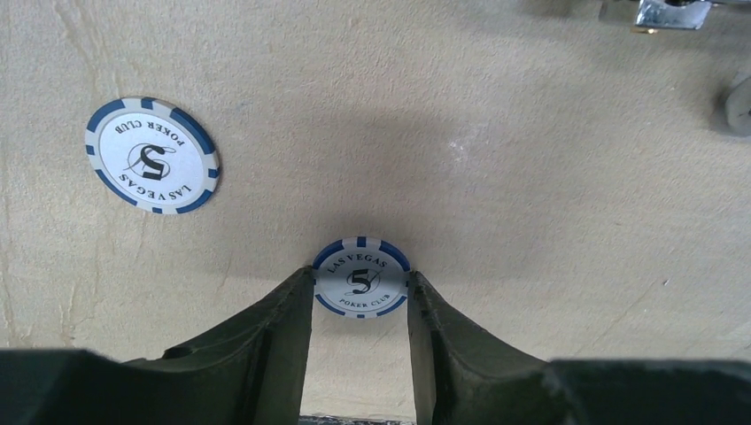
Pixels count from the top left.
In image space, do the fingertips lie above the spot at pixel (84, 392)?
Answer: yes
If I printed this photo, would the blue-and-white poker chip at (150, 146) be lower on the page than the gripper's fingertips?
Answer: no
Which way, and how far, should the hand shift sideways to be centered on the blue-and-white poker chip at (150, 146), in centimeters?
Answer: 6.4 cm to the left
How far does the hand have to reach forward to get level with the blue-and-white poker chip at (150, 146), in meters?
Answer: 0.014 m
